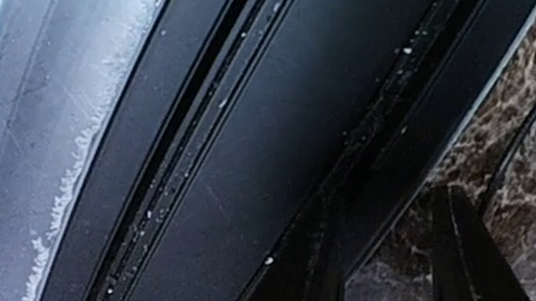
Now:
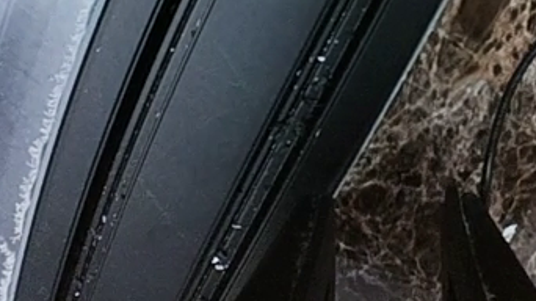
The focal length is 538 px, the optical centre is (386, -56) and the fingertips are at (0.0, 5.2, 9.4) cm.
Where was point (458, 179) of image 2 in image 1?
out of view
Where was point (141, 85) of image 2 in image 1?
[205, 72]
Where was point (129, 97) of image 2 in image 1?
[192, 86]
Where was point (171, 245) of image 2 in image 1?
[226, 244]
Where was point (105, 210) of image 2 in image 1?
[151, 205]
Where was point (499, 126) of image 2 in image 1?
out of view
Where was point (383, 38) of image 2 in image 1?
[479, 32]
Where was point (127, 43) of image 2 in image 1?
[198, 25]
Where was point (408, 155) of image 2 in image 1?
[493, 156]
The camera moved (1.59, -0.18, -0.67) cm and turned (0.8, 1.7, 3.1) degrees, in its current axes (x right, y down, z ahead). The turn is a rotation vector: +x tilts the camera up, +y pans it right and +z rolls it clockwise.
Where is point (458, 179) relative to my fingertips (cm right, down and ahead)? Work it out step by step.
In image 1: out of view, so can't triangulate
Depth by eye ≈ 10.7 cm
Right of the camera ≈ 1.5 cm
Down from the camera ≈ 5.0 cm
From the fingertips = (right, down, depth) - fingertips = (1.5, 5.0, 10.7) - (0.0, 5.2, 9.4) = (1.5, -0.2, 1.3) cm
Between the fingers? maybe
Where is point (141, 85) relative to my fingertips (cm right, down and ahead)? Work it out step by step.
In image 1: (205, 72)
Lens distortion: too large to triangulate
Depth by eye ≈ 9.9 cm
Right of the camera ≈ -5.0 cm
Down from the camera ≈ 2.9 cm
From the fingertips = (right, down, depth) - fingertips = (-5.0, 2.9, 9.9) - (0.0, 5.2, 9.4) = (-5.0, -2.3, 0.5) cm
Between the fingers? no
